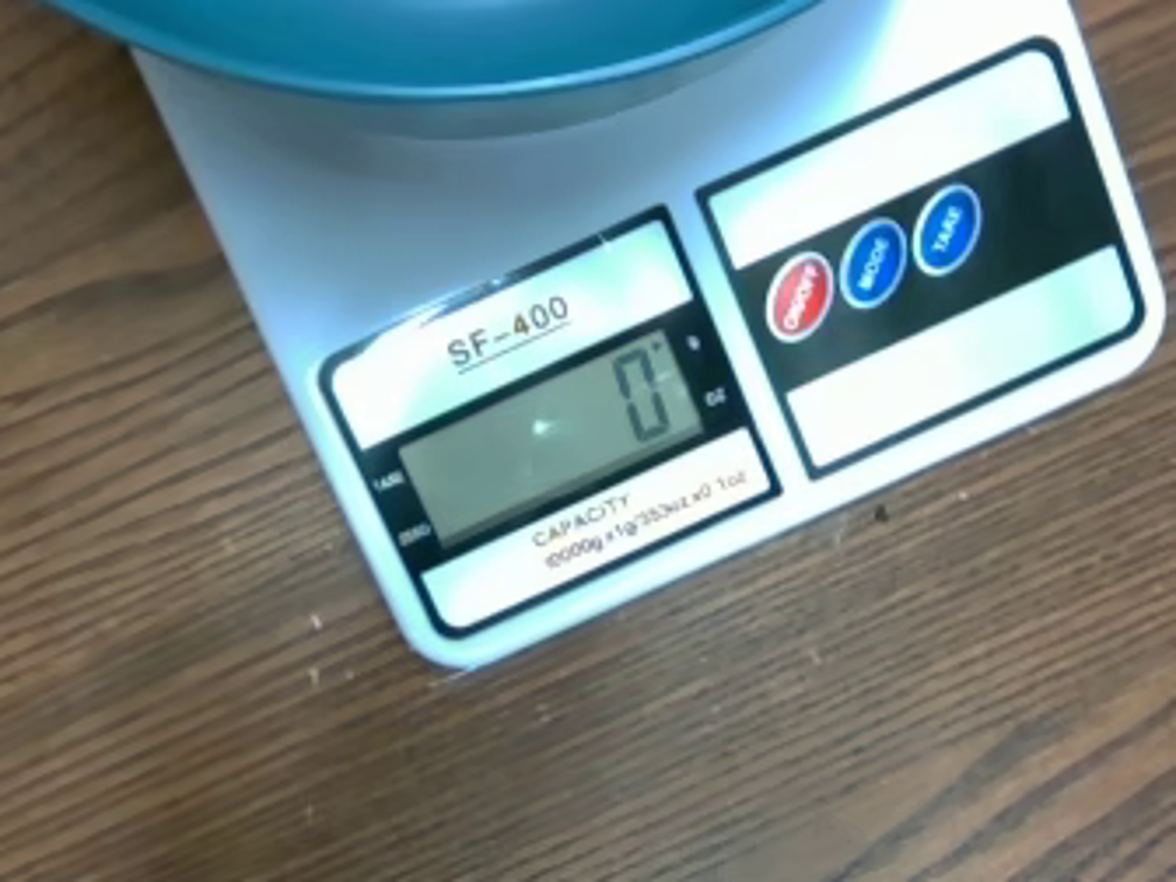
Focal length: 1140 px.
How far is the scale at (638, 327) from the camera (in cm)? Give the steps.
Actual size ≈ 15.2 cm
Opposite edges: (282, 374), (1074, 18)
Size in the image = sqrt((1074 - 282)^2 + (374 - 18)^2) = 868 px
Depth = focal length * actual size / size in the image = 1140 * 15.2 / 868 = 20.0 cm
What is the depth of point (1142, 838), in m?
0.227
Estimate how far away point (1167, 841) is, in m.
0.227
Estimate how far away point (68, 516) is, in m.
0.223
